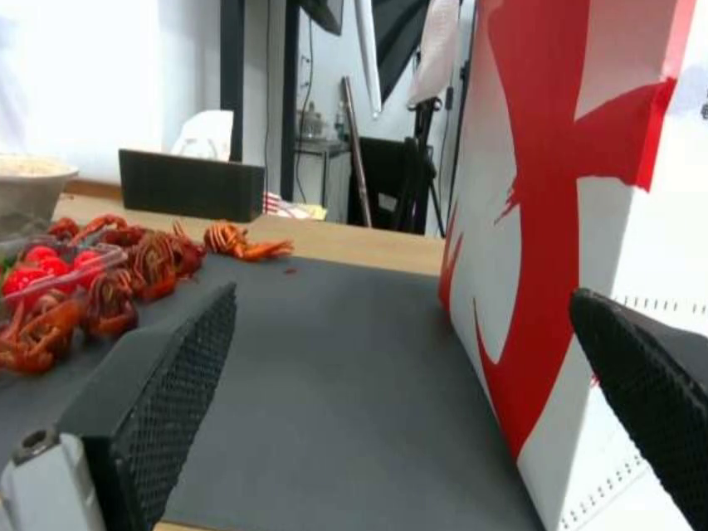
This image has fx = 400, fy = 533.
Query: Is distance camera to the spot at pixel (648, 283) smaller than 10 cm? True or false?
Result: False.
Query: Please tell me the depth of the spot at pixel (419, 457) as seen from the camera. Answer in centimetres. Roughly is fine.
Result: 24 cm.
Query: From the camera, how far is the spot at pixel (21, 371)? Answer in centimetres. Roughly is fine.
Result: 26 cm.
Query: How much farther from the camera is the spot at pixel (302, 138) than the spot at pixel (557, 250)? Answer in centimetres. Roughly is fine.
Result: 166 cm.
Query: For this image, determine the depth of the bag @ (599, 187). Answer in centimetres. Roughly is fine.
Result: 17 cm.
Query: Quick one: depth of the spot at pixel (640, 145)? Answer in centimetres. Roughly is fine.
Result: 15 cm.
